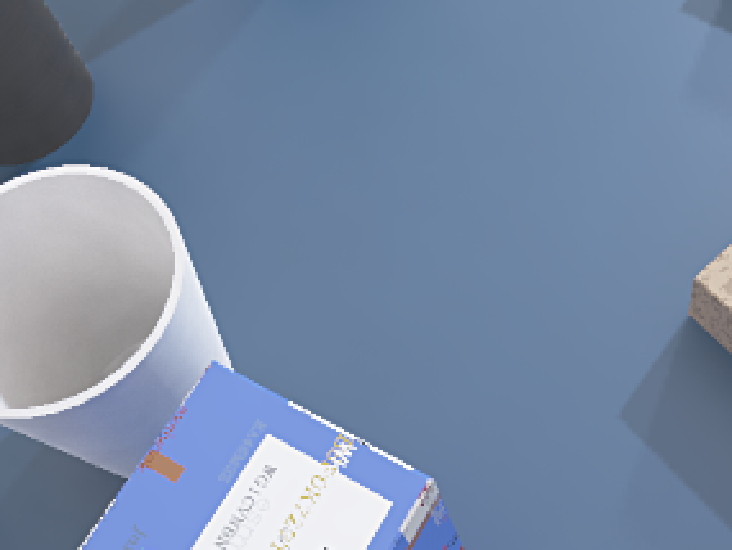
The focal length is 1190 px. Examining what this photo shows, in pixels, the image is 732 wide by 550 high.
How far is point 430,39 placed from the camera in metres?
0.55

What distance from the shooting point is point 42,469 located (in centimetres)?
49.2

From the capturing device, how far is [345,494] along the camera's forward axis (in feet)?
0.96

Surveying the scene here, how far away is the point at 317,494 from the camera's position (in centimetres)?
29.4
